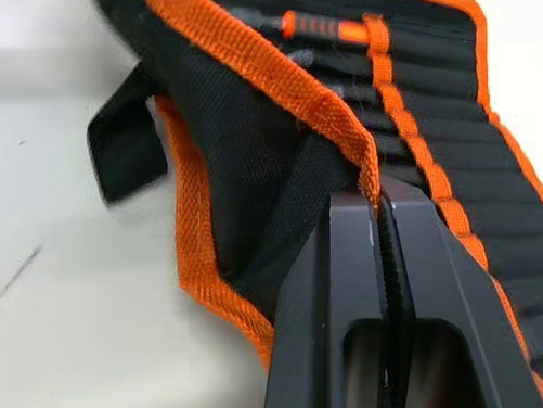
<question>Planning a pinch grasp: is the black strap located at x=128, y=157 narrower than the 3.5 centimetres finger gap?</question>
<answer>Yes</answer>
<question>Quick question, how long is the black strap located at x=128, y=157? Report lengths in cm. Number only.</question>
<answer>3.6</answer>
